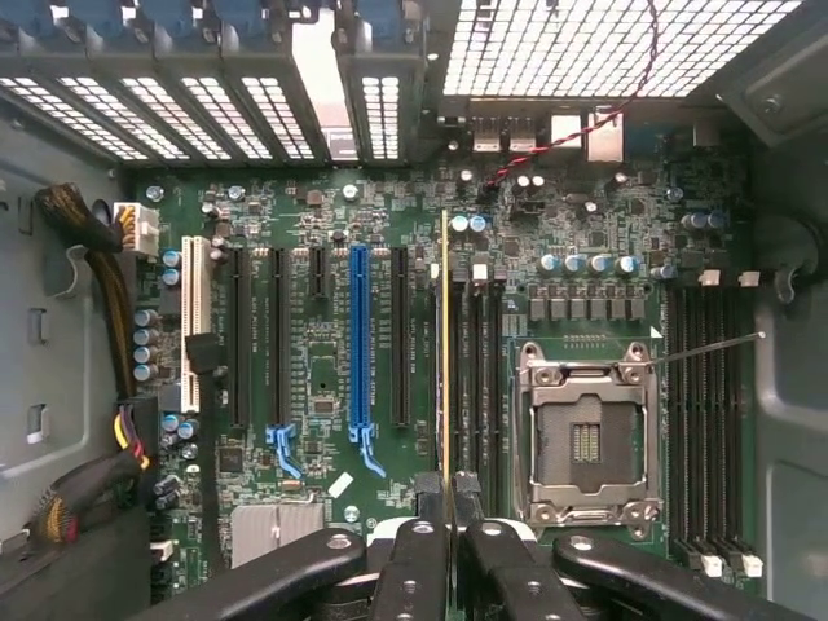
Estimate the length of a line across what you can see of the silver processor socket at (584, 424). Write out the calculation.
Physical span ≈ 8.4 cm
Endpoints: (583, 361), (588, 525)
Apparent span = √((588 - 583)² + (525 - 361)²) = 164 px
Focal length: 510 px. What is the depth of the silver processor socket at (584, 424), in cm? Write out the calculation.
Distance = focal length × physical span / apparent span = 510 × 8.4 / 164 = 26.1 cm
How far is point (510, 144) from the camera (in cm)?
25.2
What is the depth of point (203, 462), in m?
0.250
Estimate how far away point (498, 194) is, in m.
0.255
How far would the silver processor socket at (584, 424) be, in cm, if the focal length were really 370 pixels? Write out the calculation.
Distance = focal length × physical span / apparent span = 370 × 8.4 / 164 = 19.0 cm
